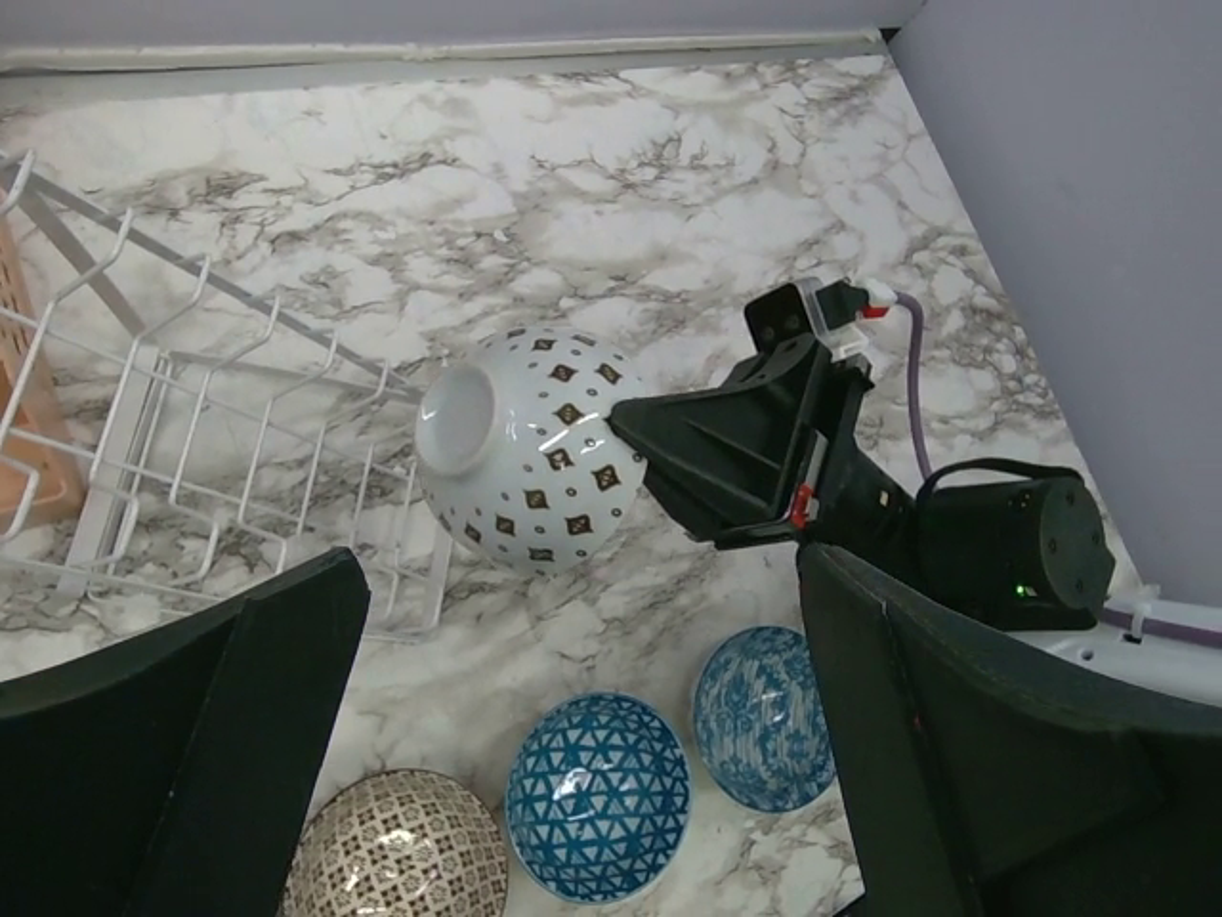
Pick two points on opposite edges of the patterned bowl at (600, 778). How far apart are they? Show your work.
True size ≈ 11.1 cm
Opposite edges: (506, 798), (690, 798)
Size in the image = 690 - 506 = 184 px
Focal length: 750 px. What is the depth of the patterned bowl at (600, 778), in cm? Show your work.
Depth = focal length × true size / size in the image = 750 × 11.1 / 184 = 45.2 cm
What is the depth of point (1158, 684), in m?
0.32
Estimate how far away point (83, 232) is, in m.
0.47
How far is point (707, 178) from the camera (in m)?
0.67
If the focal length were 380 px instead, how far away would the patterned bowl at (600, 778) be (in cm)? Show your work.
Depth = focal length × true size / size in the image = 380 × 11.1 / 184 = 22.9 cm
